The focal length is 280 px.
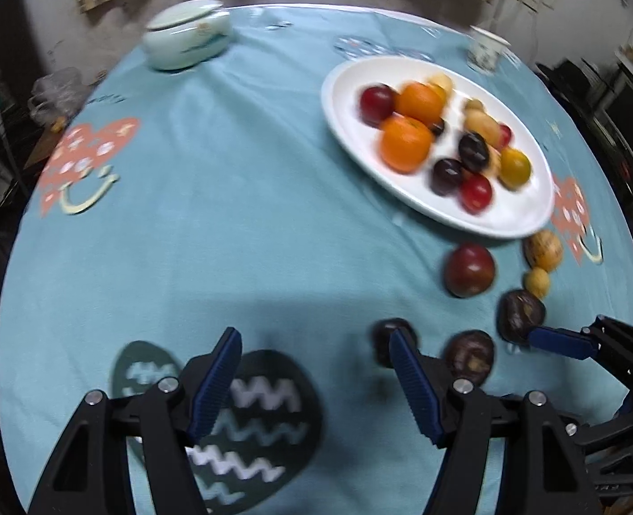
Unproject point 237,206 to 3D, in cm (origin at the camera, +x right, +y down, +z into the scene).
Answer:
(-5.9, -3.8, 19.7)

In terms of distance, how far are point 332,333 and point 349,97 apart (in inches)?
8.55

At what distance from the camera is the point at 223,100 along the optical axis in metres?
0.24

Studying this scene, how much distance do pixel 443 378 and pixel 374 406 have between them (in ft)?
0.28

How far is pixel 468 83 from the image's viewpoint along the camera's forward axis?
0.26m

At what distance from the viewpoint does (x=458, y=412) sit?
0.216 ft

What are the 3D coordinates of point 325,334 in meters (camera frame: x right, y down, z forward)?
(0.005, 0.048, 0.166)

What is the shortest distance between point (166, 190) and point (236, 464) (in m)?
0.21

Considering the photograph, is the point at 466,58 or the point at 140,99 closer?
the point at 140,99

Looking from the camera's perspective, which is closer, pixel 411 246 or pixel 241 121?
pixel 411 246

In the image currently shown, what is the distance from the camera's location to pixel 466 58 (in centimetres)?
35.5

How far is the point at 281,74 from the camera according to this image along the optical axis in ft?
0.90

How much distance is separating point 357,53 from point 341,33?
7.9 cm

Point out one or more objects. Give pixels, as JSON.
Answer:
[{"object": "small dark fruit", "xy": [384, 332]}, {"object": "pale lidded pot", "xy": [185, 34]}, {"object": "small cup", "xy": [487, 52]}]

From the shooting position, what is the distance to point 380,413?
0.15 metres

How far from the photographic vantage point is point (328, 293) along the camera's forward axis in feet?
0.58

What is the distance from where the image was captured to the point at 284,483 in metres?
0.12
